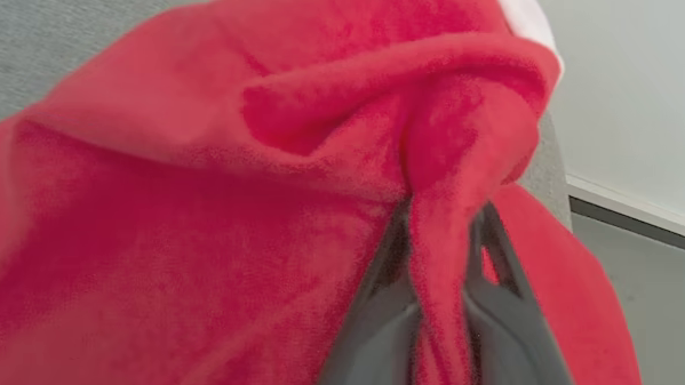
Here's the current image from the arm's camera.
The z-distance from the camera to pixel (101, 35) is 24cm.
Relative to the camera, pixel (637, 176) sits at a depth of 61cm.
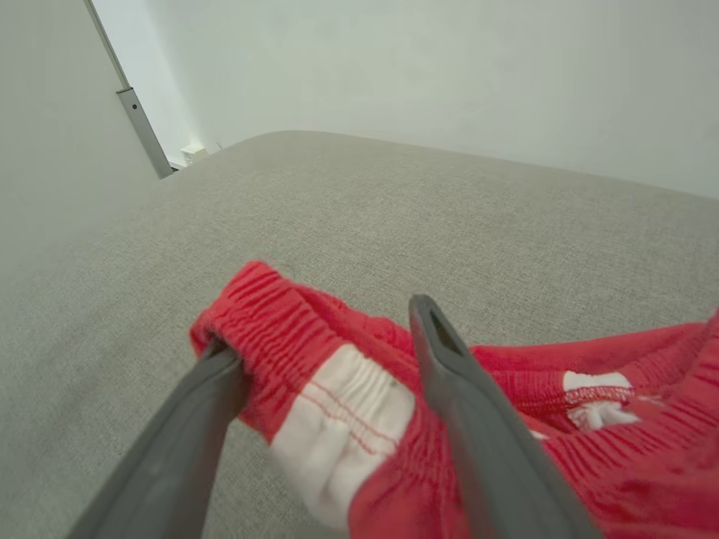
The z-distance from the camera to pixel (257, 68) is 79cm.
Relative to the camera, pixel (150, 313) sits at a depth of 27cm.
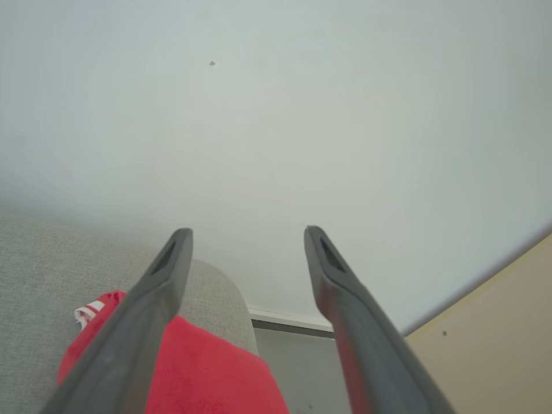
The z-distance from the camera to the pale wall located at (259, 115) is 41cm.
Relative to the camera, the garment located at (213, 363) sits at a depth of 22cm.
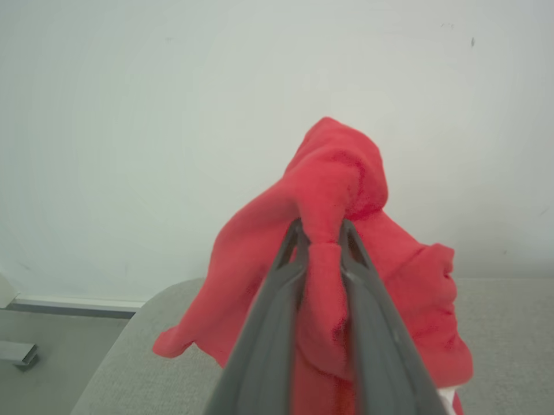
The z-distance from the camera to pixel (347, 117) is 37cm.
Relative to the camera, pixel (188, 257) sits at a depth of 53cm.
